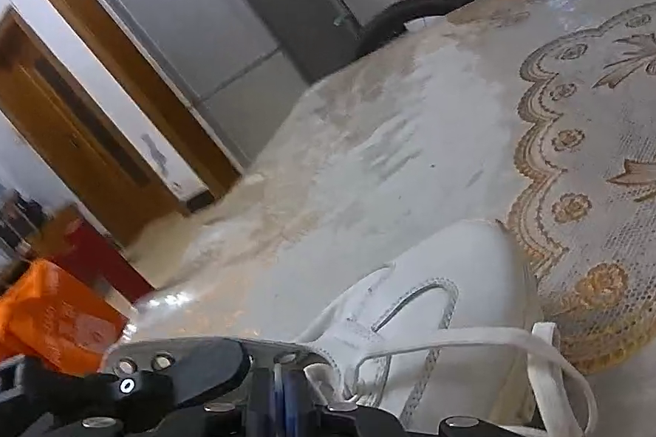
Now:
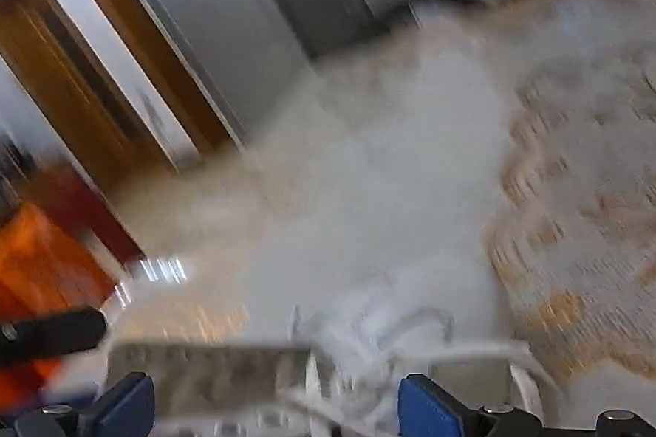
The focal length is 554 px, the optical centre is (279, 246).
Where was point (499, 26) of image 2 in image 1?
[490, 12]
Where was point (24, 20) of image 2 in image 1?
[21, 74]
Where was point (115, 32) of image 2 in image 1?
[112, 78]
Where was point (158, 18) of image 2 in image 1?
[152, 58]
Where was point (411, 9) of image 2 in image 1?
[404, 23]
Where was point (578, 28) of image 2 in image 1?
[573, 1]
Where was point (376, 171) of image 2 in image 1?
[381, 172]
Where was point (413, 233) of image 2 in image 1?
[427, 228]
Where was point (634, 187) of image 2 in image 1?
out of view
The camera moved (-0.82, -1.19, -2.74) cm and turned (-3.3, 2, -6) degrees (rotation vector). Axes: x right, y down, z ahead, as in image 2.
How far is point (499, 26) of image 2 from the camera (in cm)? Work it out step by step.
In image 1: (490, 12)
Lens distortion: too large to triangulate
Depth: about 55.7 cm
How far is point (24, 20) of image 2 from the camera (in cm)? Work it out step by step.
In image 1: (21, 74)
Lens distortion: too large to triangulate
Depth: about 340.3 cm
